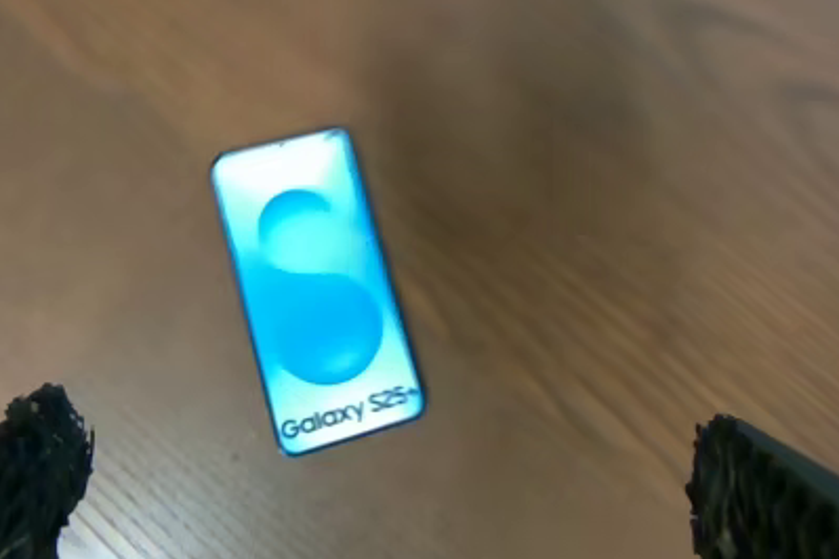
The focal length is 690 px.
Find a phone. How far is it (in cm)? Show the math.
Pixel: (310, 265)
Endpoints: (278, 141), (355, 436)
Size in the image = √((355 - 278)² + (436 - 141)²) = 305 px
Physical size ≈ 15.6 cm
Depth = focal length · physical size / size in the image = 690 · 15.6 / 305 = 35.3 cm
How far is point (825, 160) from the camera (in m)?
0.407
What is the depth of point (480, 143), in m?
0.385
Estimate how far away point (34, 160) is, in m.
0.350
